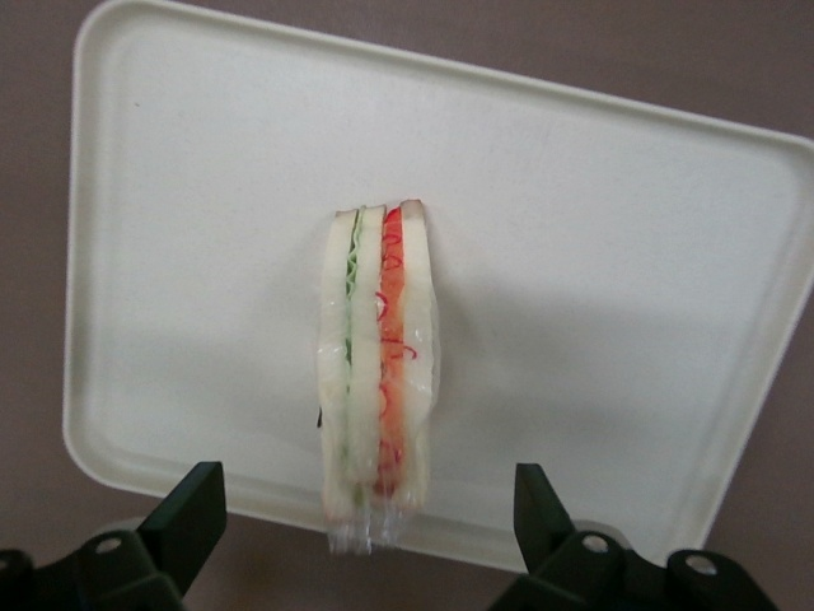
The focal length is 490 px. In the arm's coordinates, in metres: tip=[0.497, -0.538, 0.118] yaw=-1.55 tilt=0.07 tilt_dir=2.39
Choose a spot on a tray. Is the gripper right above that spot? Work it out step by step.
Tray: at (623, 245)
Spot straight below the gripper: (385, 416)
Offset right in the image ≈ 0.118 m
Offset up in the image ≈ 0.065 m
Image right, in the arm's axes = (cos(yaw), sin(yaw)) = (cos(-1.55), sin(-1.55)) = (0.021, -1.000)
Image up, in the arm's axes = (-sin(yaw), cos(yaw)) = (1.000, 0.021)
Move = offset right × image right + offset up × image up = 0.118 × (0.021, -1.000) + 0.065 × (1.000, 0.021) = (0.067, -0.117) m
Goal = tip + move = (0.497, -0.538) + (0.067, -0.117) = (0.564, -0.655) m
Distance to move = √(0.067² + (-0.117)²) = 0.135 m
Lined up (within 0.02 m)? 0.135 ≥ 0.02, so no
